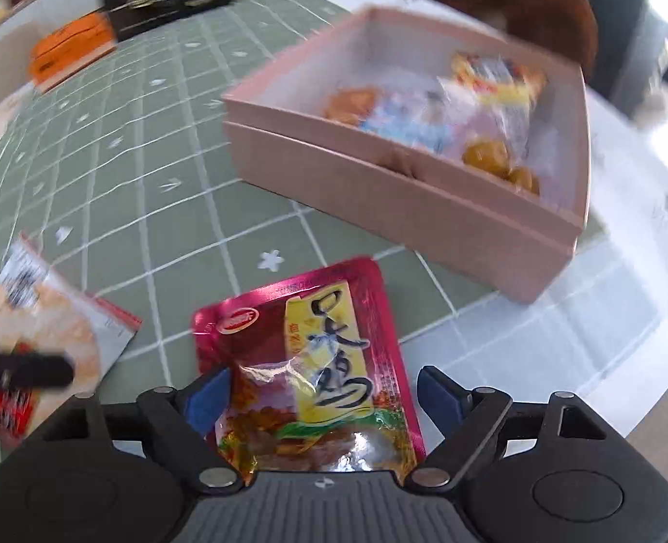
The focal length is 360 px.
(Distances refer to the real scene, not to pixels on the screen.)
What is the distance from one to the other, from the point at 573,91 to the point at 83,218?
1.310ft

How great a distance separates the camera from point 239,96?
188 millimetres

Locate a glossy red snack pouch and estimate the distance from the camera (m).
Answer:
[305, 361], 0.124 m

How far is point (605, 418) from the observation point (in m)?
0.14

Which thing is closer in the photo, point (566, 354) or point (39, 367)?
point (39, 367)

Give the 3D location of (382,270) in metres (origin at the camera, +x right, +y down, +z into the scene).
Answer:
(0.026, -0.001, 0.195)

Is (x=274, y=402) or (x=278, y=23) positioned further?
(x=278, y=23)

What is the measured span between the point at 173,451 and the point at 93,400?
38 mm

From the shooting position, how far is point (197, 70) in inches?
13.44

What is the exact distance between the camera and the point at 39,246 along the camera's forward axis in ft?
0.72

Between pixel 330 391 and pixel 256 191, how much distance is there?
0.502ft

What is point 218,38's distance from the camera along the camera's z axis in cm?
39.2

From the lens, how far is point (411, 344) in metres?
0.17

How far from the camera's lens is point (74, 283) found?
0.20 meters

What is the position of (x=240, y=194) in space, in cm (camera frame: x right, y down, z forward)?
(-6.1, -5.1, 22.9)

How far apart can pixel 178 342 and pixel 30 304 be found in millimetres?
83

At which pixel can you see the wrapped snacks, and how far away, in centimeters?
[435,114], 19.7 centimeters

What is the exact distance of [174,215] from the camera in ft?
0.73
